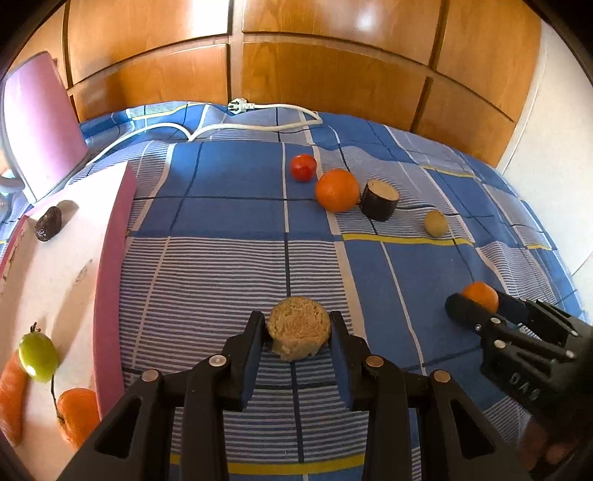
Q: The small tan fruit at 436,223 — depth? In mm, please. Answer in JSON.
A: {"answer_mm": 185}
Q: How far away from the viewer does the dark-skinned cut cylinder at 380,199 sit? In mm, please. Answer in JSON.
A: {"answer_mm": 182}
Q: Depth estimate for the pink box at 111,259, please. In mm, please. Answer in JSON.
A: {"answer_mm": 115}
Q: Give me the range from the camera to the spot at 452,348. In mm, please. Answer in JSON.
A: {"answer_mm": 121}
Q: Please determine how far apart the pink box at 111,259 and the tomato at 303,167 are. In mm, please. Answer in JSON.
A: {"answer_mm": 183}
